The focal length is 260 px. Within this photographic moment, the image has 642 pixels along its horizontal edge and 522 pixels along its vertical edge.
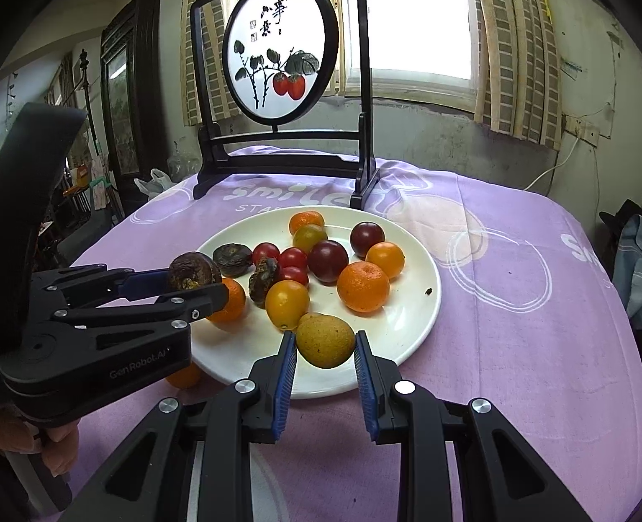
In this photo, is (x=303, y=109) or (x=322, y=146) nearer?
(x=303, y=109)

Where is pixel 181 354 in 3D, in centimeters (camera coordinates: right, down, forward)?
(-5.5, 3.6, 8.6)

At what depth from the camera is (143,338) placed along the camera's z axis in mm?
72

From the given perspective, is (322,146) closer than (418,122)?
No

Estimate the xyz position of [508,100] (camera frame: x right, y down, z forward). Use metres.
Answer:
(0.543, -0.481, 0.495)

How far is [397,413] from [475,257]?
26.8cm

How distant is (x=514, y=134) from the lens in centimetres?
55.6

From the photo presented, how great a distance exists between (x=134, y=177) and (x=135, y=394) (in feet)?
5.364

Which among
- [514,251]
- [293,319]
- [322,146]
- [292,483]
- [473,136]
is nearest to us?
[292,483]

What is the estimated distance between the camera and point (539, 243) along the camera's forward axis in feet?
0.905

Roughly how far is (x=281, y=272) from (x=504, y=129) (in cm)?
77.3

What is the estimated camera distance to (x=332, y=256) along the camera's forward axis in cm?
24.2

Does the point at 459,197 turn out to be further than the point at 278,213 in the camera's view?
Yes

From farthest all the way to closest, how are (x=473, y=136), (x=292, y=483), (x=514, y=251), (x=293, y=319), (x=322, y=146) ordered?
1. (x=322, y=146)
2. (x=473, y=136)
3. (x=514, y=251)
4. (x=293, y=319)
5. (x=292, y=483)

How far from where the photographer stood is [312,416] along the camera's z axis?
6.36 inches

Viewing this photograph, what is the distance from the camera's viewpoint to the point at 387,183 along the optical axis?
451mm

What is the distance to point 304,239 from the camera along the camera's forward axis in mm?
272

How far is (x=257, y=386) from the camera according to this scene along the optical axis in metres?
0.075

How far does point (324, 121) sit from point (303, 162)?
671mm

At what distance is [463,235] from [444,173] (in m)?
0.225

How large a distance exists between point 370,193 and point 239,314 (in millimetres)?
303

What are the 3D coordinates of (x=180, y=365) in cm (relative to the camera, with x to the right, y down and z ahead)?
(-5.6, 4.1, 8.6)

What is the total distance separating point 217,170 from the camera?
0.527 metres
